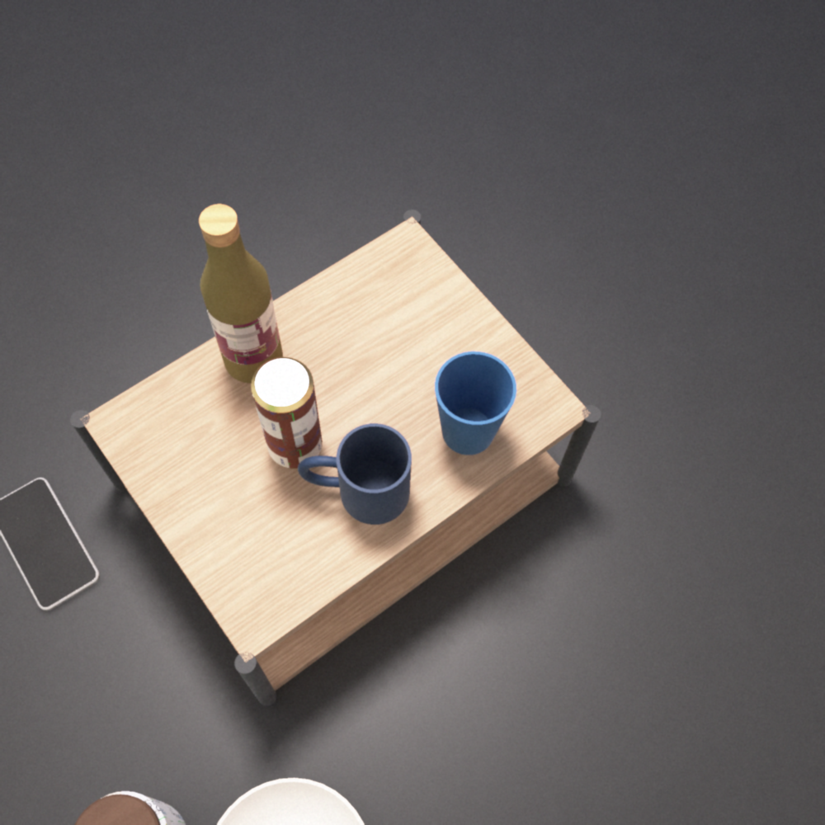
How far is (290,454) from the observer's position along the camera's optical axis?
0.92m

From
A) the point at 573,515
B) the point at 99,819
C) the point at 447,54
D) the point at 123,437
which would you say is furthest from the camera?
the point at 447,54

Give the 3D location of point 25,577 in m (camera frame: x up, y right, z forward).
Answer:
(-0.178, -0.418, 1.079)

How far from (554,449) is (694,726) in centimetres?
33.5

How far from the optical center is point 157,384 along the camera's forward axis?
99.4 centimetres

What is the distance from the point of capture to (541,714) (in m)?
1.04

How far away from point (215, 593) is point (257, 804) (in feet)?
0.75

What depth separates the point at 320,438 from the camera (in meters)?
0.94

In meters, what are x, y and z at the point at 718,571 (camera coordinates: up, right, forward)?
(-0.176, 0.338, 1.107)

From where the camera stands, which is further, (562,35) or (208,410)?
(562,35)

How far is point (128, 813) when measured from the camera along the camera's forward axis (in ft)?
2.85

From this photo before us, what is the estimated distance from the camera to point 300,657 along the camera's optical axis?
1040mm

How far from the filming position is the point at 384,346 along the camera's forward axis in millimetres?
1018

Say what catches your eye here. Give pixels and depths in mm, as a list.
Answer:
- mug (367,468): 956 mm
- cup (473,399): 972 mm

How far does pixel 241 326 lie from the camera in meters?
0.90

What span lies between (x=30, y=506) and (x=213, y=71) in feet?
2.18

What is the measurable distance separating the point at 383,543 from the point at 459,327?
0.798ft

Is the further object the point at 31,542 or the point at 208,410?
the point at 31,542
